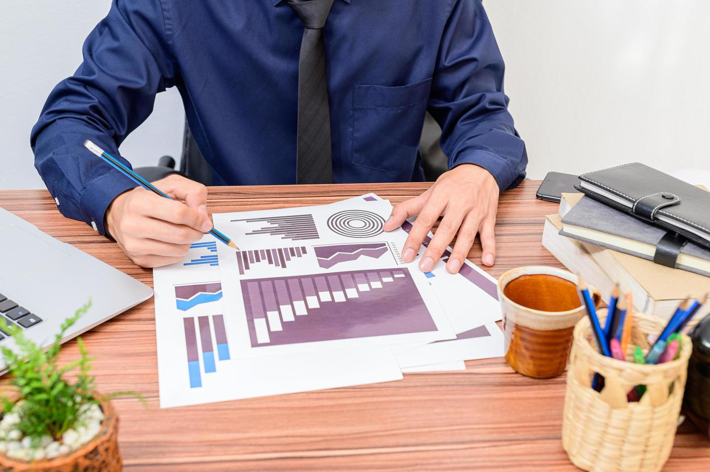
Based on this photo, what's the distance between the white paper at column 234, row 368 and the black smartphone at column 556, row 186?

around 46.4 centimetres

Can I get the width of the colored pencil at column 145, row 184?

around 0.6 centimetres

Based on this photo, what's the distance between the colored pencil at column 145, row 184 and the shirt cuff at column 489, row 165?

around 36.9 centimetres

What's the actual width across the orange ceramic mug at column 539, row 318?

around 7.3 centimetres

